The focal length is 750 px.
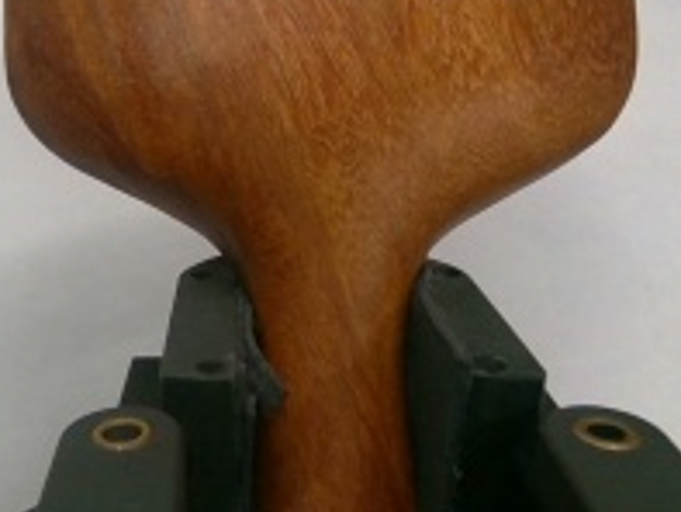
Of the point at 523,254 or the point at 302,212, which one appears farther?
the point at 523,254

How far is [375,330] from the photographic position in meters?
0.085

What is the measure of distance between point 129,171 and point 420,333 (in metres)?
0.039

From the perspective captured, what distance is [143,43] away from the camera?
86 mm

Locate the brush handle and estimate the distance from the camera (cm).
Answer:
(340, 465), 8.2 cm

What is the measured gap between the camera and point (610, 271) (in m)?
0.234

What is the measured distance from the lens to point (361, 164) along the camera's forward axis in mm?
87

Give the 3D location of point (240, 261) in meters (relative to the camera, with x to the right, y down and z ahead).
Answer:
(-0.012, 0.001, 0.089)

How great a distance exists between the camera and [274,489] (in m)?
0.082

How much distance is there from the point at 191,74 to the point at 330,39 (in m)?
0.016

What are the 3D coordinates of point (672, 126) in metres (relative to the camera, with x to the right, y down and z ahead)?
(0.115, -0.045, 0.283)

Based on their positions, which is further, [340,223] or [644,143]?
[644,143]

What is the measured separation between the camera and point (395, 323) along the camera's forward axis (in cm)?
8.7

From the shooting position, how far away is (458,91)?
9.0cm

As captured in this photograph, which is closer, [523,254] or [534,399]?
[534,399]

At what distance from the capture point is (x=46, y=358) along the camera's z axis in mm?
183

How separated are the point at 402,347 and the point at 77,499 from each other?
42 millimetres
